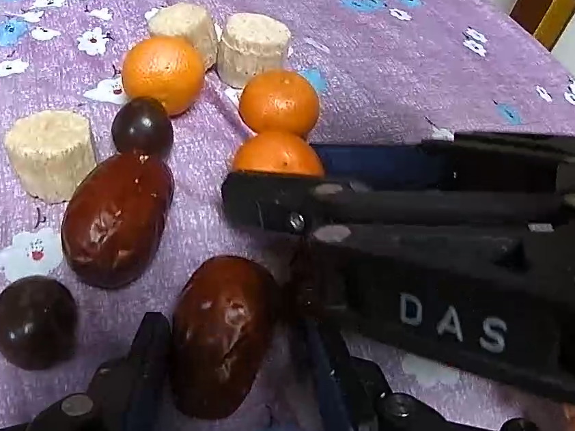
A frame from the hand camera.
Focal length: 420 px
The way the wrinkled brown date at (113, 221) must go, vertically in the frame, to land at the dark round fruit at (34, 317) is down.
To bring the dark round fruit at (34, 317) to the horizontal middle of the image, push it to the right.
Answer: to be horizontally centred in the photo, the wrinkled brown date at (113, 221) moves right.
